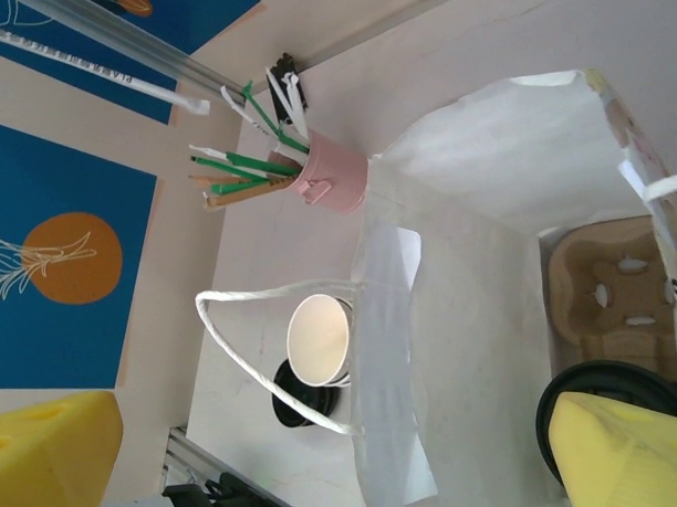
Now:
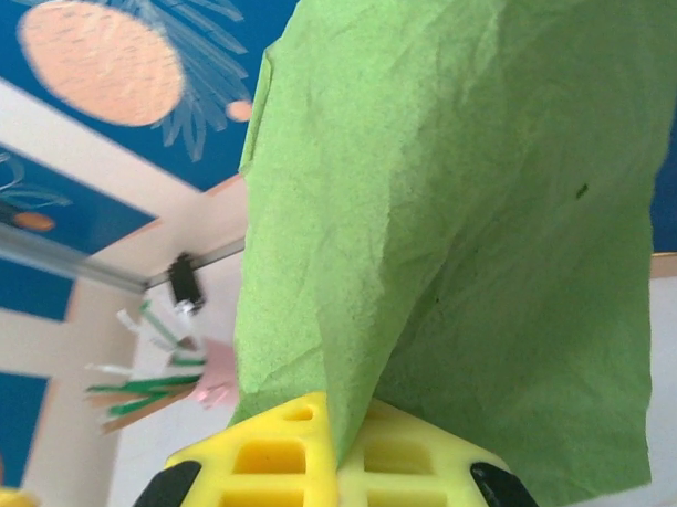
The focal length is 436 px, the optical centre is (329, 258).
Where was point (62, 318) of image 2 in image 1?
[167, 122]
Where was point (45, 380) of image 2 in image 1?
[155, 177]
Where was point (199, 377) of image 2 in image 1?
[302, 168]
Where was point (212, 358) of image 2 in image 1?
[316, 148]
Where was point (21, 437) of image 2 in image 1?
[137, 226]
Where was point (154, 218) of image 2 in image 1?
[255, 1]
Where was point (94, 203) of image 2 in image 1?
out of view
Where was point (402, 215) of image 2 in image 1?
out of view
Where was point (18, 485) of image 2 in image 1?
[137, 265]
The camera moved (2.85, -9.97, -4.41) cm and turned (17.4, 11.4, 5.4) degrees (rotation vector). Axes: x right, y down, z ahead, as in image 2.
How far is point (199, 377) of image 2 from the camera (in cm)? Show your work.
Match in image 1: (302, 168)
Lens distortion: small
Corrected for the turn = (302, 168) rotated by (-17.4, -11.4, -5.4) degrees = (211, 308)
Disparity in y = 308 − 377 = -69 px
Pixels from centre = 308 − 258 = 50 px
Depth = (focal length × move down − pixels from centre × move ahead) / disparity = (436 × (-9.97) − 50 × (-4.41)) / (-69) = (-4346.92 − (-220.5)) / (-69) = -4126.42 / (-69) = 59.8 cm
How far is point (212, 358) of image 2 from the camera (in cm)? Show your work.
Match in image 1: (316, 148)
Lens distortion: small
Corrected for the turn = (316, 148) rotated by (-17.4, -11.4, -5.4) degrees = (224, 288)
Disparity in y = 288 − 358 = -70 px
Pixels from centre = 288 − 258 = 30 px
Depth = (focal length × move down − pixels from centre × move ahead) / disparity = (436 × (-9.97) − 30 × (-4.41)) / (-70) = (-4346.92 − (-132.3)) / (-70) = -4214.62 / (-70) = 60.2 cm
